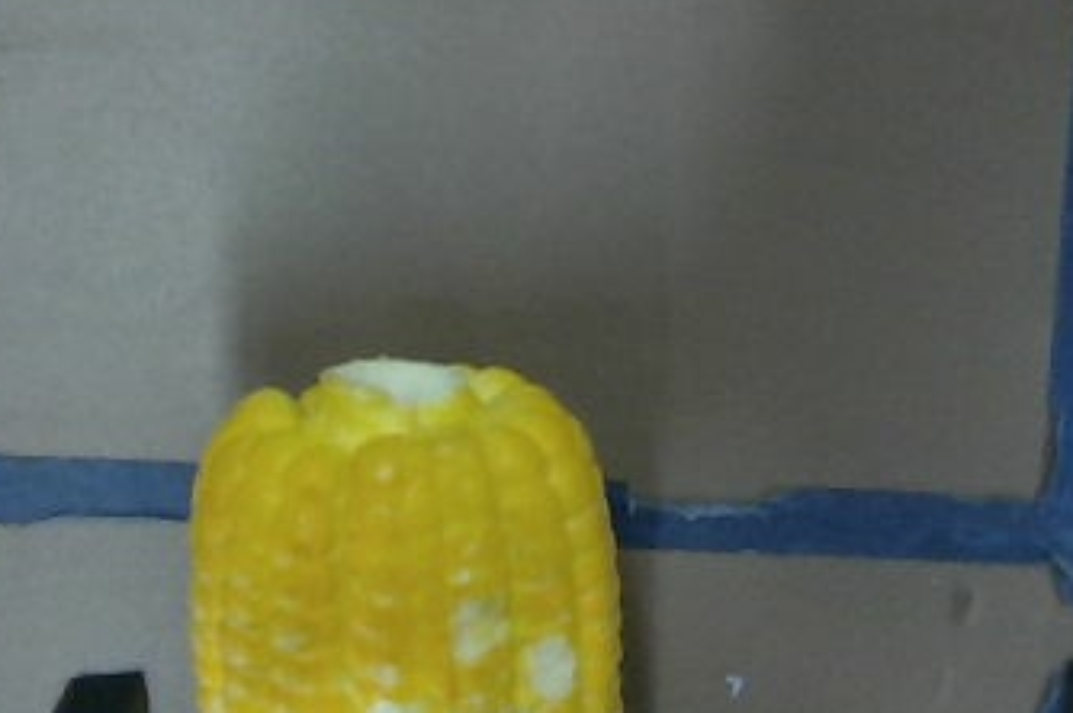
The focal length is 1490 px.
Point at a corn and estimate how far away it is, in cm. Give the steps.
Pixel: (399, 531)
Endpoints: (194, 647), (618, 647)
Span in the image = 618 - 194 = 424 px
True span ≈ 4.9 cm
Distance from the camera = focal length · true span / span in the image = 1490 · 4.9 / 424 = 17.2 cm
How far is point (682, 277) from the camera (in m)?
0.200
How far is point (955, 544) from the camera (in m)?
0.205
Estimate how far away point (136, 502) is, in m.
0.206
